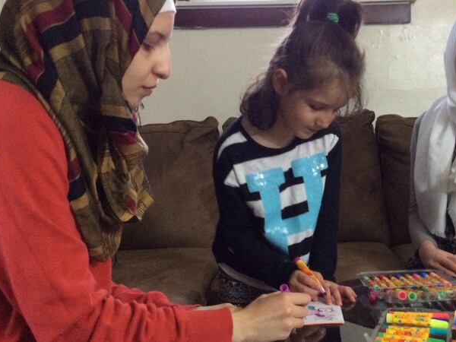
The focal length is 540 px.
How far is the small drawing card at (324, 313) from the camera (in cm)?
104.4
